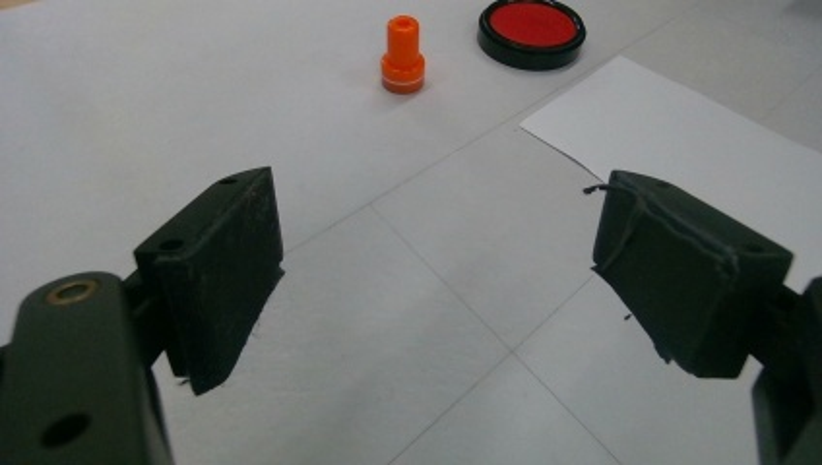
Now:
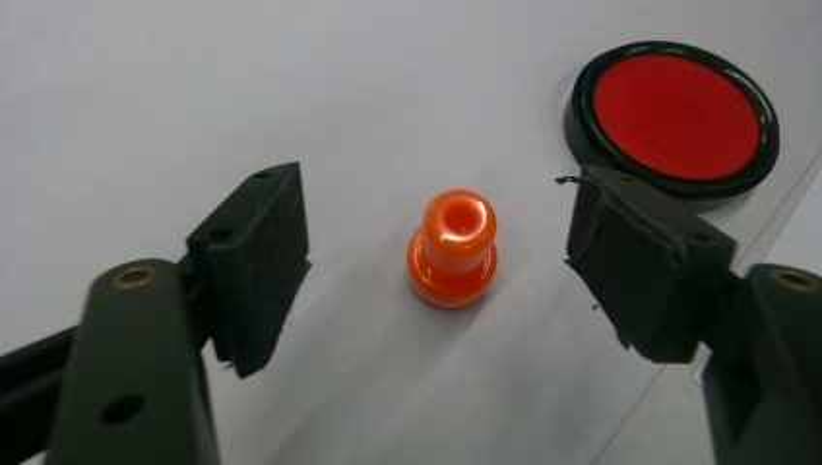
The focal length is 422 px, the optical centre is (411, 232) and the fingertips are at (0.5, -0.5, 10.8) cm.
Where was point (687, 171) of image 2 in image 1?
[540, 42]
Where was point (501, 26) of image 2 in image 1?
out of view
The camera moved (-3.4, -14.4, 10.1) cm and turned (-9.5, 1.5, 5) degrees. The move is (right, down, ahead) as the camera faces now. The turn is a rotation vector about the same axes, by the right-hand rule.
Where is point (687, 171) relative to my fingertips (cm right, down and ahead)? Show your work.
In image 1: (540, 42)
Lens distortion: small
Without the rotation = (540, 42) rotated by (9.5, -1.5, -5) degrees = (518, -59)
Shift in y = -59 - 171 = -230 px
Pixels from centre = -59 - 232 = -291 px
Depth = (focal length · move down - pixels from centre · move ahead) / shift = (422 · (-14.4) - (-291) · 10.1) / (-230) = (-6076.8 - (-2939.1)) / (-230) = -3137.7 / (-230) = 13.6 cm
Right of the camera = (x - centre x) · depth / focal length = (687 - 411) · 13.6 / 422 = 8.9 cm
Down from the camera = (y - centre y) · depth / focal length = (171 - 232) · 13.6 / 422 = -2.0 cm
From the fingertips = (right, down, depth) - fingertips = (8.9, -2.0, 13.6) - (0.5, -0.5, 10.8) = (8.4, -1.5, 2.8) cm
If I closed now, would that point be between the fingertips? no
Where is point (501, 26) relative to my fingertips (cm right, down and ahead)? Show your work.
In image 1: out of view, so can't triangulate
Estimated depth ≈ 17.9 cm
Right of the camera = (x - centre x) · depth / focal length = (501 - 411) · 17.9 / 422 = 3.8 cm
Down from the camera = (y - centre y) · depth / focal length = (26 - 232) · 17.9 / 422 = -8.7 cm
From the fingertips = (right, down, depth) - fingertips = (3.8, -8.7, 17.9) - (0.5, -0.5, 10.8) = (3.3, -8.2, 7.1) cm
If I closed now, would that point be between the fingertips? no
